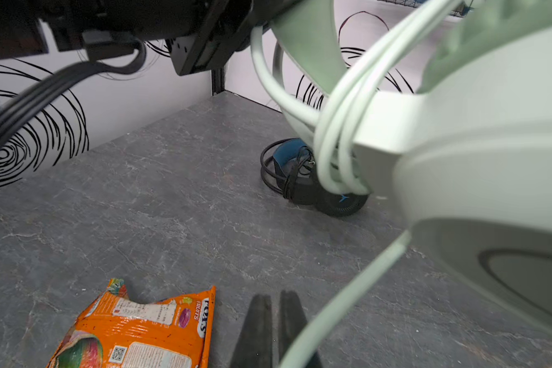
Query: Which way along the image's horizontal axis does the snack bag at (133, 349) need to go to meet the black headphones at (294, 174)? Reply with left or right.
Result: right
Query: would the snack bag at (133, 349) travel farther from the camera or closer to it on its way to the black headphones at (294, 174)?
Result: farther
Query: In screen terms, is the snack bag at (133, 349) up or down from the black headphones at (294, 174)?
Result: down
